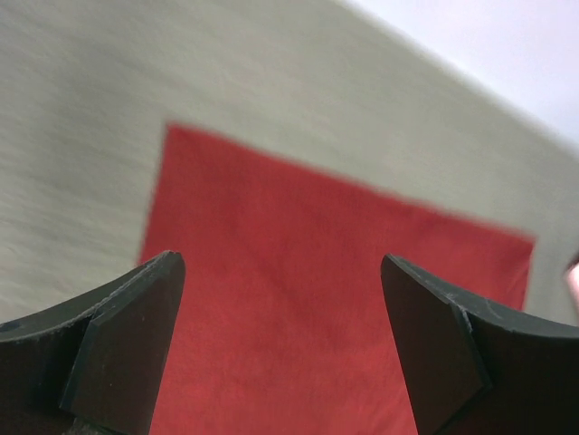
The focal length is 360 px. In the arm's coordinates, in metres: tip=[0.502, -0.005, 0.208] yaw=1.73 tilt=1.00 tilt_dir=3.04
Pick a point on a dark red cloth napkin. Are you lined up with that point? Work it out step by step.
Dark red cloth napkin: at (282, 349)
Spot straight below the gripper: (207, 252)
Offset right in the image ≈ 0.074 m
Offset up in the image ≈ -0.094 m
Image right, in the arm's axes = (cos(yaw), sin(yaw)) = (cos(1.73), sin(1.73)) = (-0.159, 0.987)
Image up, in the arm's axes = (-sin(yaw), cos(yaw)) = (-0.987, -0.159)
Move = offset right × image right + offset up × image up = 0.074 × (-0.159, 0.987) + (-0.094) × (-0.987, -0.159) = (0.081, 0.088) m
New position = tip + move = (0.502, -0.005) + (0.081, 0.088) = (0.583, 0.083) m
Length of the move = √(0.081² + 0.088²) = 0.120 m
Lined up (within 0.02 m)? 0.120 ≥ 0.02, so no
